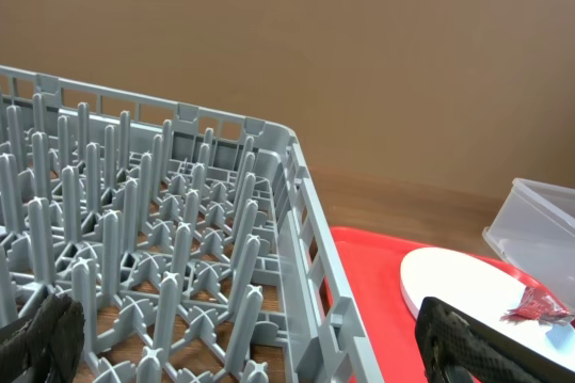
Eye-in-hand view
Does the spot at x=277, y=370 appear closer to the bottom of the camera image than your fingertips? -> yes
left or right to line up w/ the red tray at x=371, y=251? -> right
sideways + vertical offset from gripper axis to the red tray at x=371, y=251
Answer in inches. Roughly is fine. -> 6 in right, 7 in down
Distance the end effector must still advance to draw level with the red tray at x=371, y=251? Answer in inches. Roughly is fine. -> approx. 11 in
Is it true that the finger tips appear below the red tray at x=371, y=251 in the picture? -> yes
